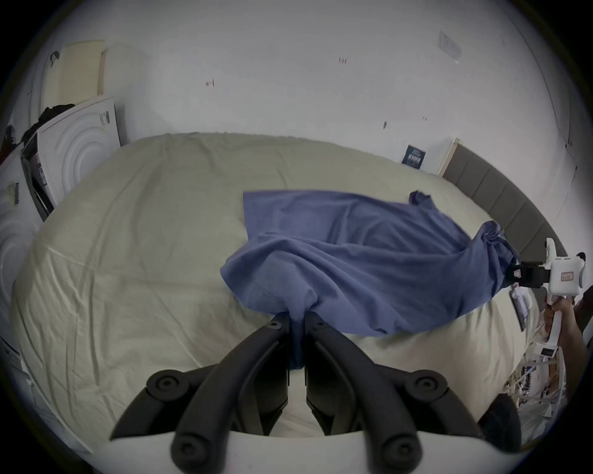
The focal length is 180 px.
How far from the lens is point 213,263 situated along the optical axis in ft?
0.726

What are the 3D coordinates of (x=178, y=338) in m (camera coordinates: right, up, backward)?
(-0.131, -0.112, -0.145)

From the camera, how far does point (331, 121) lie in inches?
31.39

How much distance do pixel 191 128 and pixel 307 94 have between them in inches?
25.53

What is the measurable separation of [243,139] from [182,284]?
65.1cm

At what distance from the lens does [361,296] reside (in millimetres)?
184

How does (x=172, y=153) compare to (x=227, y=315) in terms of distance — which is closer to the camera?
(x=227, y=315)

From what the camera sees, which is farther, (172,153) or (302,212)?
(172,153)

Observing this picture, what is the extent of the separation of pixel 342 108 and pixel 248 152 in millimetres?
619

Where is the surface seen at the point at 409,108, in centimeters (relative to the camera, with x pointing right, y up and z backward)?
(66.8, 77.3, -71.3)

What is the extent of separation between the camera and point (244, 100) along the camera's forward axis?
686mm

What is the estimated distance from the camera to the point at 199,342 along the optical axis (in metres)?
0.149

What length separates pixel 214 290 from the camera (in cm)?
19.6

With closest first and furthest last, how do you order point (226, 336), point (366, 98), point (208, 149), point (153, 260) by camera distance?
point (226, 336)
point (153, 260)
point (208, 149)
point (366, 98)

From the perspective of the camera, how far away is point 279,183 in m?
0.393

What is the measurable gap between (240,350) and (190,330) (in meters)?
0.141

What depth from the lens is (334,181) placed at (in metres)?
0.450

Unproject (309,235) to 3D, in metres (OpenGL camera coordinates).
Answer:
(0.019, 0.003, -0.279)

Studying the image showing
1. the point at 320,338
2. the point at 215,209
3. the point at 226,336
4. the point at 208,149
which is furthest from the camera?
the point at 208,149

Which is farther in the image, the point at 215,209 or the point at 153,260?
the point at 215,209

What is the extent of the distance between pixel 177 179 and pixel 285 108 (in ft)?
2.262

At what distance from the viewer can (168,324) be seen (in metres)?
0.152

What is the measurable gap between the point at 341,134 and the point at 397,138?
1.224 feet
